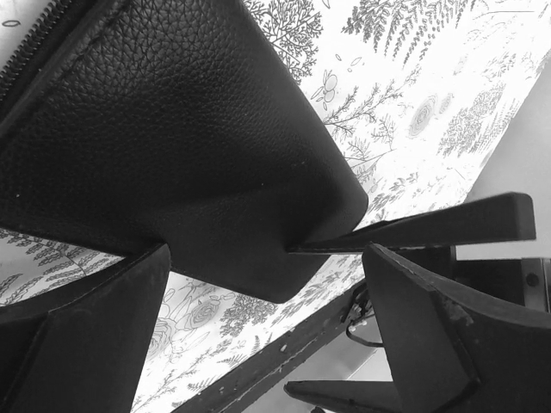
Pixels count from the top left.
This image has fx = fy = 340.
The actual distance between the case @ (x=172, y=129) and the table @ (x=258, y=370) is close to 34.2 cm.
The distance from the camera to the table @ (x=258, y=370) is 38.6 cm.
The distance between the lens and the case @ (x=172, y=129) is 12.0 cm.
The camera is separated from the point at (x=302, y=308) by 36.2 cm.
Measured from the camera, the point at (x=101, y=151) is 10.7 cm away.
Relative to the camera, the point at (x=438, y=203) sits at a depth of 51.9 cm.
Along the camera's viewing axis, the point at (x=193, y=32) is 10.6 cm out.
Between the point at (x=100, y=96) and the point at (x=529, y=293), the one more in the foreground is the point at (x=100, y=96).
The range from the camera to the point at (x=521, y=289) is 16.2 cm.
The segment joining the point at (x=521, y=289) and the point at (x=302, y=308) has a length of 22.8 cm.
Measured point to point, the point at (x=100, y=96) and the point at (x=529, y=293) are 19.3 cm apart.
